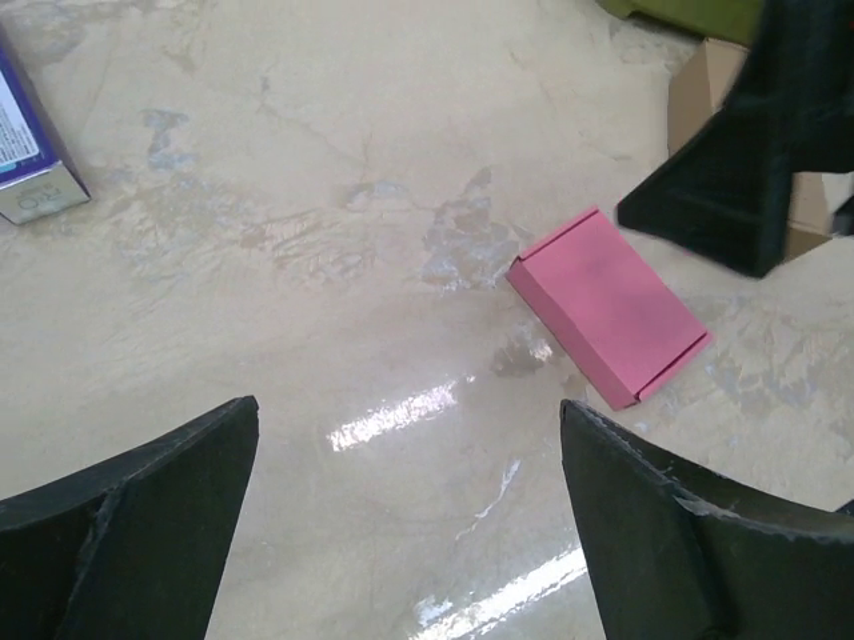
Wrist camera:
Does aligning the hand with the small brown cardboard box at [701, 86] involve moving right? yes
The small brown cardboard box: still ahead of the fingertips after they advance 700mm in the direction they face? no
